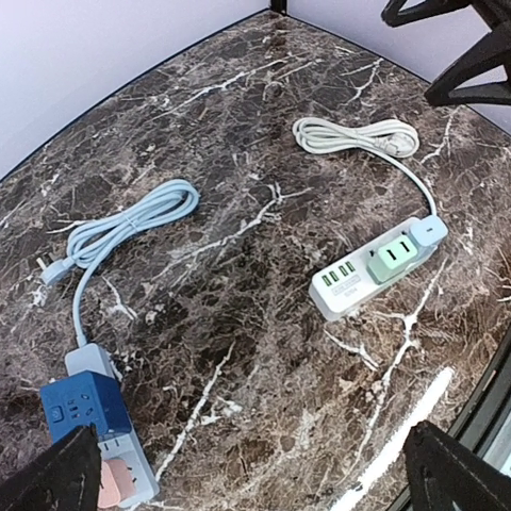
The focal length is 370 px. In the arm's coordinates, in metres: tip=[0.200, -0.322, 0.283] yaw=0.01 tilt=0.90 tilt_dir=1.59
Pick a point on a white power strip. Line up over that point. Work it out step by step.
White power strip: at (350, 281)
Where the gripper would land: (259, 437)
Error right in the picture ≈ 0.100 m
Error up in the picture ≈ 0.153 m
Picture right, in the arm's axes = (cos(yaw), sin(yaw)) = (cos(0.01), sin(0.01)) = (1.000, 0.010)
Picture up, in the arm's axes = (-sin(yaw), cos(yaw)) = (-0.010, 1.000)
Move = error right * picture right + error up * picture up = 0.100 * (1.000, 0.010) + 0.153 * (-0.010, 1.000) = (0.098, 0.154) m
New position = tip + move = (0.200, -0.322) + (0.098, 0.154) = (0.298, -0.168) m
Length of the move = sqrt(0.098^2 + 0.154^2) = 0.183 m
Lined up before the move (within 0.02 m)? 0.183 >= 0.02, so no
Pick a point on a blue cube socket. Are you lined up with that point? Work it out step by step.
Blue cube socket: at (81, 399)
Where the gripper would land: (259, 437)
Error right in the picture ≈ -0.152 m
Error up in the picture ≈ 0.026 m
Picture right, in the arm's axes = (cos(yaw), sin(yaw)) = (cos(0.01), sin(0.01)) = (1.000, 0.010)
Picture up, in the arm's axes = (-sin(yaw), cos(yaw)) = (-0.010, 1.000)
Move = error right * picture right + error up * picture up = -0.152 * (1.000, 0.010) + 0.026 * (-0.010, 1.000) = (-0.152, 0.024) m
New position = tip + move = (0.200, -0.322) + (-0.152, 0.024) = (0.048, -0.298) m
Length of the move = sqrt((-0.152)^2 + 0.024^2) = 0.154 m
Lined up (within 0.02 m)? 0.154 >= 0.02, so no
